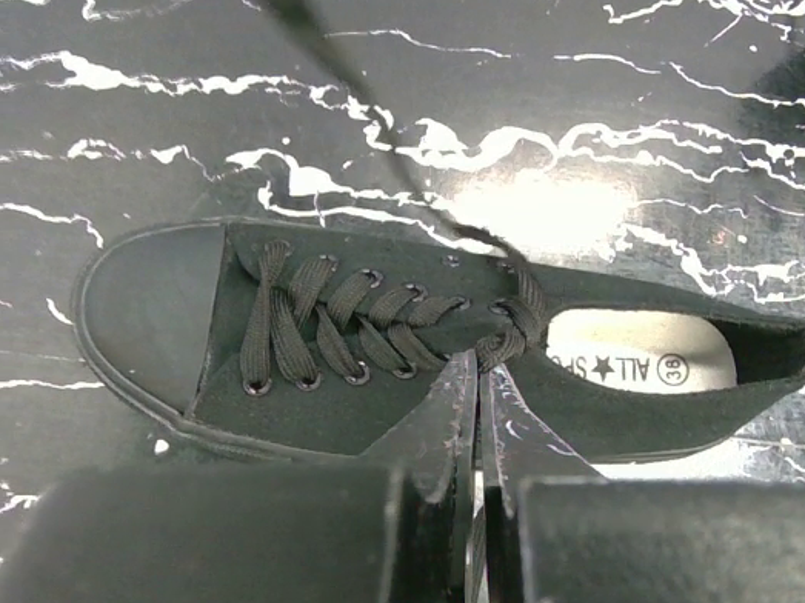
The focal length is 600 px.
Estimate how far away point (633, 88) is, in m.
0.298
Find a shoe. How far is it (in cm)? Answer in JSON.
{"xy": [271, 339], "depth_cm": 19.6}
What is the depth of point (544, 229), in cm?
27.0
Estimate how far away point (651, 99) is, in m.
0.298
